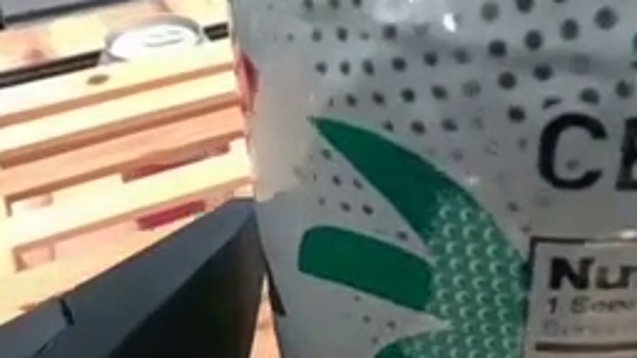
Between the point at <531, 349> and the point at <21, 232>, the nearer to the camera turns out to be the point at <531, 349>.
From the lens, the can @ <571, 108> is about 0.051 m away.
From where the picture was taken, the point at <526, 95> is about 0.052 m away.
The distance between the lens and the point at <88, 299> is 0.079 m.
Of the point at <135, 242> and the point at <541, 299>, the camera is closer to the point at <541, 299>.
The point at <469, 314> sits 0.064 m from the camera.
